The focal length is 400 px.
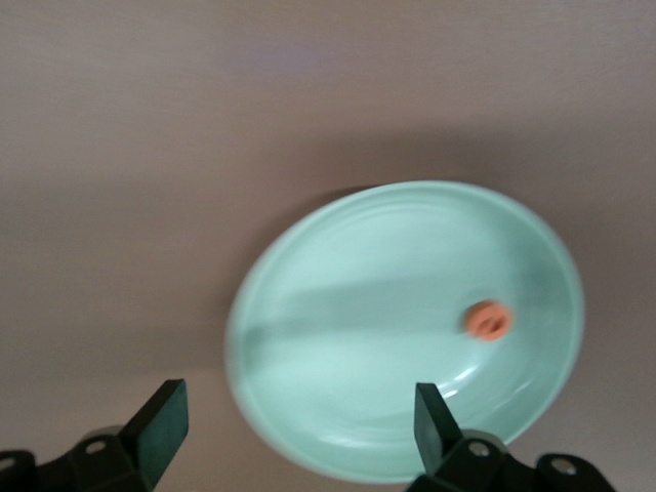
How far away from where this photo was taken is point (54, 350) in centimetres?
23.9

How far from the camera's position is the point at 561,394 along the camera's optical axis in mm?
273

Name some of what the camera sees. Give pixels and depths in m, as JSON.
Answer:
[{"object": "green plate", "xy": [388, 257], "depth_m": 0.225}]

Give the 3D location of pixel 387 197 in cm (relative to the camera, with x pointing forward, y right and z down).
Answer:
(20.3, 2.9, -2.6)

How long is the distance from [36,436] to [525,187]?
345 mm

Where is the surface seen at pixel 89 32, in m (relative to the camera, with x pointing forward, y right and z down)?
(0.183, -0.112, -0.100)

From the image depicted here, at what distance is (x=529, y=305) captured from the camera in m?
0.237

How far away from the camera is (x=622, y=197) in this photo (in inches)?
8.91

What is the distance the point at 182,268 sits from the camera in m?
0.226

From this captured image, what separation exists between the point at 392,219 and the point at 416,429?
0.355 feet

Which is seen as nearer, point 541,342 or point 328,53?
point 328,53

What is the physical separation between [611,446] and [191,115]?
364 millimetres

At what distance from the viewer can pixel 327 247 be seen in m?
0.218

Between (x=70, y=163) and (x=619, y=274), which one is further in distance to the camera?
(x=619, y=274)

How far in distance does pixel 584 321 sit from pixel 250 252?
0.708ft

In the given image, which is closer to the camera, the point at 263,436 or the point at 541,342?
the point at 541,342

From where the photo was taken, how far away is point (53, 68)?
7.36 inches

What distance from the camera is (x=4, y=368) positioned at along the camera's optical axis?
0.793 feet
